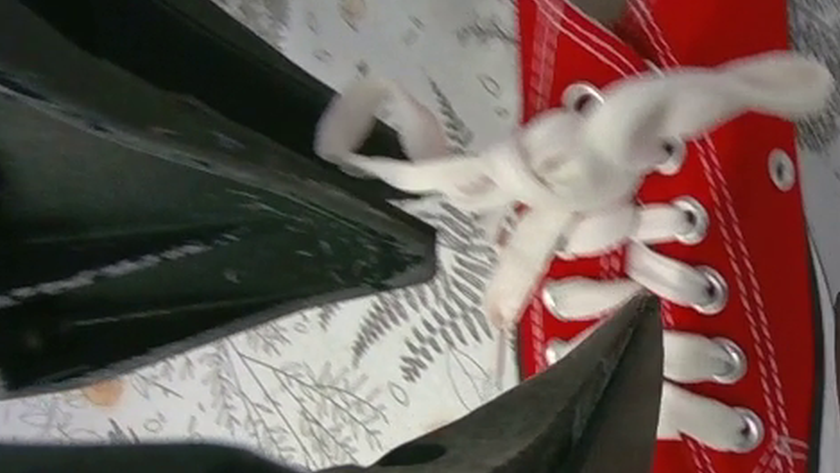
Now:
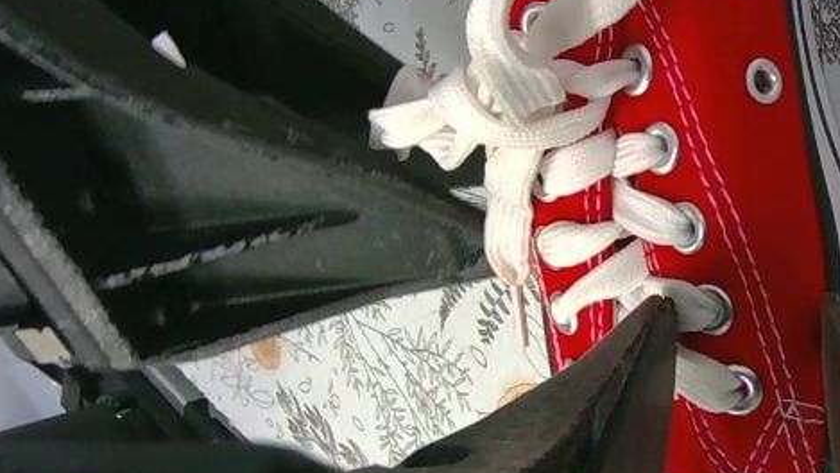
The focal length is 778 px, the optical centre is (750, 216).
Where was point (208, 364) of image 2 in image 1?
[12, 402]
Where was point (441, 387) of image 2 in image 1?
[346, 426]
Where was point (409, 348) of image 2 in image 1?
[308, 384]
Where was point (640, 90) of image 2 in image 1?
[672, 170]
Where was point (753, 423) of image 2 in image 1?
[751, 458]
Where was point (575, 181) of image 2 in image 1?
[595, 241]
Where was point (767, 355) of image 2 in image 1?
[768, 399]
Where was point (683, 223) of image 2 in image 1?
[702, 285]
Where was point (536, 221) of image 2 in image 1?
[549, 274]
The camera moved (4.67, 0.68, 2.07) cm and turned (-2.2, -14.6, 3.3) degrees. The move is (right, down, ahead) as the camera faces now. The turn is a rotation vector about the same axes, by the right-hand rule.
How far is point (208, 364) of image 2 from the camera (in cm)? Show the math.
Same point in image 1: (12, 402)
Lens distortion: too large to triangulate
Depth by eye ≈ 38.0 cm
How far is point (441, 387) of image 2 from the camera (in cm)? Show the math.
Same point in image 1: (346, 426)
Lens distortion: small
With the camera's turn undone = (346, 426) rotated by (2.2, 14.6, -3.3) degrees = (585, 393)
Parallax in x = 585 - 441 = 144 px
Pixels from centre = 585 - 750 = -165 px
Depth = (focal length × move right - pixels from centre × move ahead) / parallax = (778 × 4.67 - (-165) × 2.07) / 144 = (3633.26 - (-341.55)) / 144 = 3974.81 / 144 = 27.6 cm
